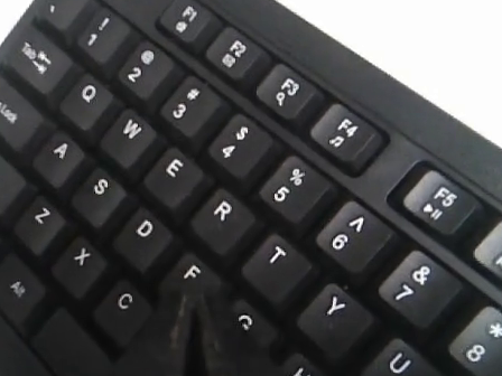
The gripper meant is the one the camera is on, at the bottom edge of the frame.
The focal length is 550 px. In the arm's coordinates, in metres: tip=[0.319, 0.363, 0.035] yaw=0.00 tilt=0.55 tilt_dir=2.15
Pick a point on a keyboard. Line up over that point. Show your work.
Keyboard: pixel (160, 129)
Going straight down, the gripper lands at: (224, 344)
Error right in the picture ~ -0.021 m
Error up in the picture ~ 0.060 m
Picture right, in the arm's axes = (cos(yaw), sin(yaw)) = (cos(0.00), sin(0.00)) = (1.000, 0.000)
Picture up, in the arm's axes = (-sin(yaw), cos(yaw)) = (0.000, 1.000)
Move = error right * picture right + error up * picture up = -0.021 * (1.000, 0.000) + 0.060 * (0.000, 1.000) = (-0.021, 0.060) m
Goal = tip + move = (0.319, 0.363) + (-0.021, 0.060) = (0.298, 0.423) m
Length of the move = sqrt((-0.021)**2 + 0.060**2) = 0.064 m
Lined up already (within 0.02 m)? 0.064 >= 0.02, so no
